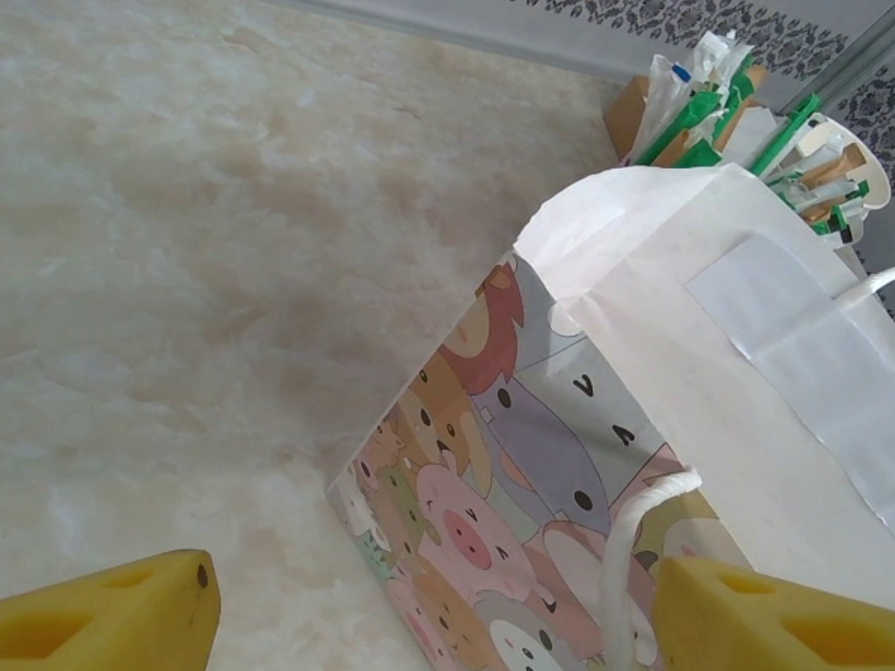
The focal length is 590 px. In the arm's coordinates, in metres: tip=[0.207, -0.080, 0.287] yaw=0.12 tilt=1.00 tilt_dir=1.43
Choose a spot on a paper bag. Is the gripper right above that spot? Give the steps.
Paper bag: at (683, 376)
Spot straight below the gripper: (244, 650)
Gap right in the picture: about 0.152 m
Gap up in the picture: about 0.108 m
Picture right, in the arm's axes = (cos(yaw), sin(yaw)) = (cos(0.12), sin(0.12)) = (0.993, 0.120)
Picture up, in the arm's axes = (-sin(yaw), cos(yaw)) = (-0.120, 0.993)
Move = gap right * picture right + gap up * picture up = 0.152 * (0.993, 0.120) + 0.108 * (-0.120, 0.993) = (0.138, 0.125) m
Goal = tip + move = (0.207, -0.080) + (0.138, 0.125) = (0.345, 0.045) m
Distance to move = sqrt(0.138^2 + 0.125^2) = 0.186 m
Lined up (within 0.02 m)? 0.186 >= 0.02, so no
